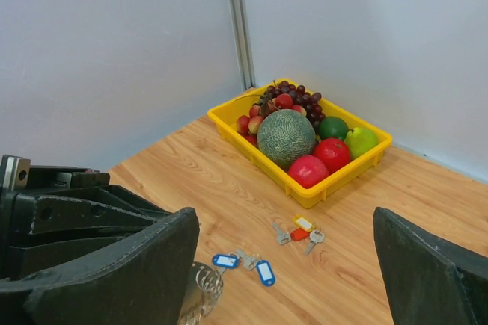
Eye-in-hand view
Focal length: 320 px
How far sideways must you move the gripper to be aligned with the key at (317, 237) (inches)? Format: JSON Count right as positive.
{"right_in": 2.3}
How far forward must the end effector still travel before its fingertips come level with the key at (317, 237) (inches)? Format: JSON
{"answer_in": 7.9}
